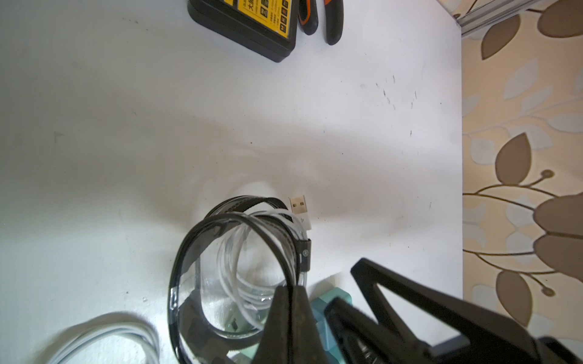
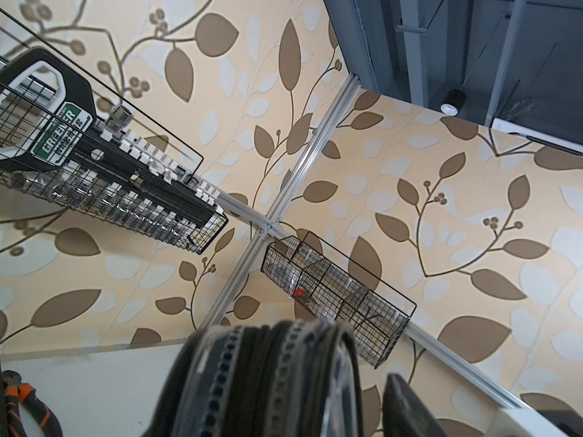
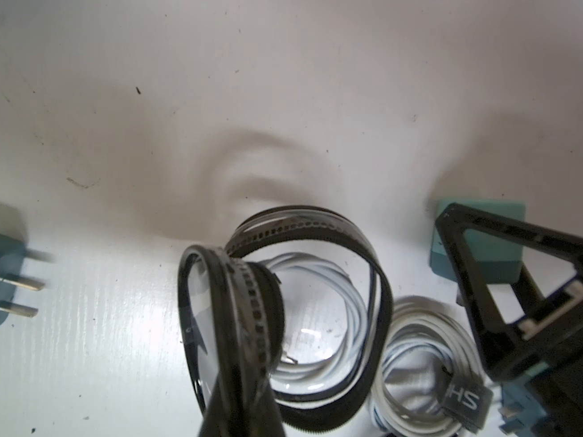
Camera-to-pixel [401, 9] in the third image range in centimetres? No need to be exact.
Roughly 17 cm from the viewpoint.
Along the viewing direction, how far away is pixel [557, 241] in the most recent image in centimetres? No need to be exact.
Its depth is about 16 cm.
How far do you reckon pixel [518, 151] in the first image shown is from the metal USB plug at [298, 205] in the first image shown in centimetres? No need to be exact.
About 56 cm, straight-line.
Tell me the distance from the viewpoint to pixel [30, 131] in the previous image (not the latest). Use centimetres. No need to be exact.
Depth: 33 cm.
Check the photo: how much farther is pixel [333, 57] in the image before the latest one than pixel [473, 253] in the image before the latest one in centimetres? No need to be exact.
Just about 17 cm.
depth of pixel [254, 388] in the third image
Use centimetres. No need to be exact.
Around 7 cm.
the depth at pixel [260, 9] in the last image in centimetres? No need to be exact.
It's roughly 15 cm from the lens.
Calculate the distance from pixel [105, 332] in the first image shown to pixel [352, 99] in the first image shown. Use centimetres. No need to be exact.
It's about 30 cm.
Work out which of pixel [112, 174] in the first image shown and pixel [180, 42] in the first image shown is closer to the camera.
Pixel [112, 174] in the first image shown.
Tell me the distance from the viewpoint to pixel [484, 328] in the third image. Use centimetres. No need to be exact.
15 cm.
